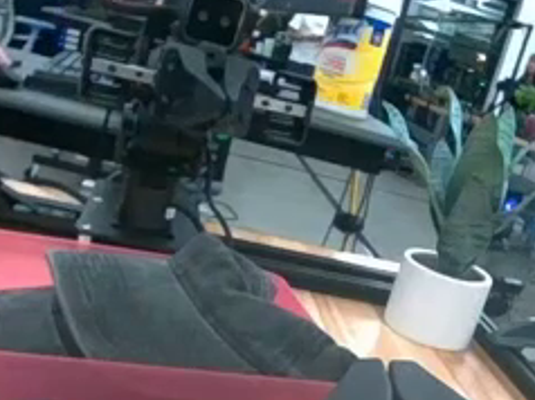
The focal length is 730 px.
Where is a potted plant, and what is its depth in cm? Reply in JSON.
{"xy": [441, 286], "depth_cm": 71.5}
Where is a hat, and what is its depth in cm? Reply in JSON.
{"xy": [180, 311], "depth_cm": 40.8}
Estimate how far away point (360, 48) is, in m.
1.162
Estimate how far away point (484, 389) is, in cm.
66.1
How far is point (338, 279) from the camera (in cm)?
82.1
